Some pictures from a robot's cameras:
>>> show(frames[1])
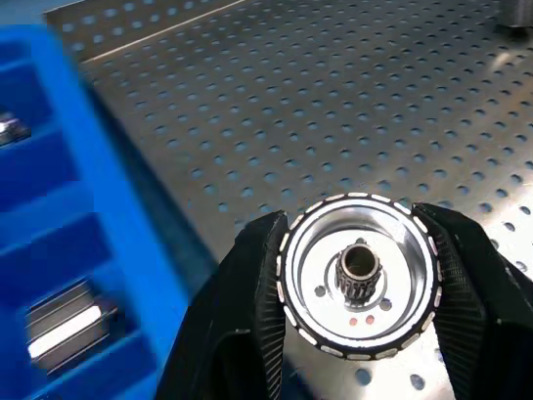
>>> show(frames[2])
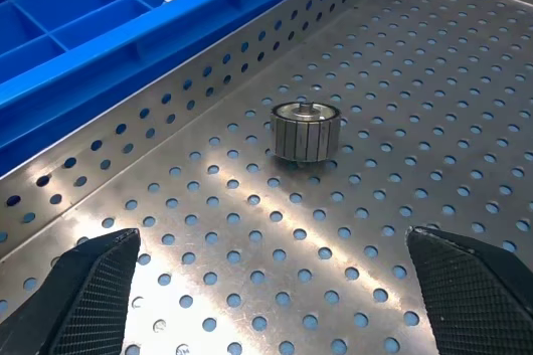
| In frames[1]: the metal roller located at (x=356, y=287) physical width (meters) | 0.035 |
